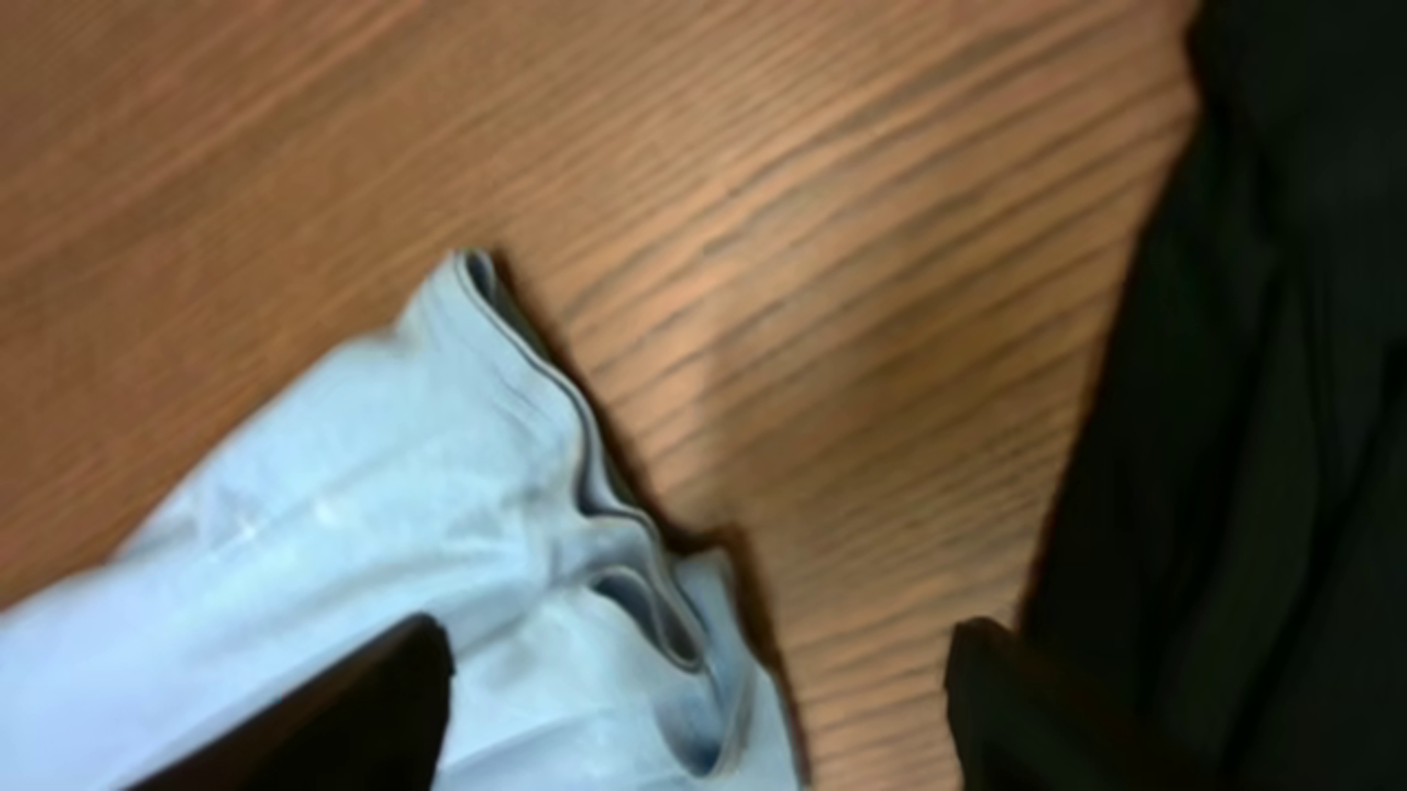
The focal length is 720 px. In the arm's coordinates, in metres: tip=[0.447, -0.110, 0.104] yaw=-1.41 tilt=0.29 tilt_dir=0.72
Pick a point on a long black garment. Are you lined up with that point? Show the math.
Long black garment: at (1214, 640)
Spot straight below the gripper: (761, 447)
Error right in the image ≈ 0.117 m
Error up in the image ≈ -0.041 m
Image right, in the arm's axes = (cos(yaw), sin(yaw)) = (cos(-1.41), sin(-1.41)) = (0.160, -0.987)
Image up, in the arm's axes = (-sin(yaw), cos(yaw)) = (0.987, 0.160)
Move = error right × image right + error up × image up = 0.117 × (0.160, -0.987) + (-0.041) × (0.987, 0.160) = (-0.022, -0.122) m
Goal = tip + move = (0.447, -0.110) + (-0.022, -0.122) = (0.425, -0.232) m
Distance to move = √((-0.022)² + (-0.122)²) = 0.124 m
Lined up (within 0.02 m)? 0.124 ≥ 0.02, so no
